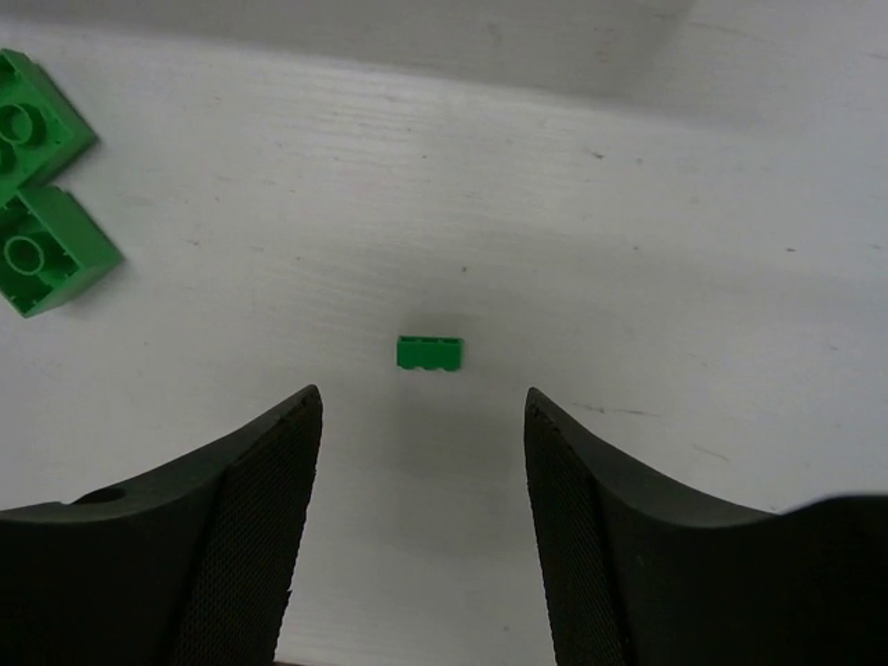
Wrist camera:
Input: If this photo were mirrored left-to-right, would the long green plastic brick located at (418,353) appear on the right or left of the square green brick located at (45,132)?
Output: left
Input: From the camera's perspective, is 'to the right of the long green plastic brick located at (418,353)' a wrong description of where the square green brick located at (45,132) is?
Output: yes
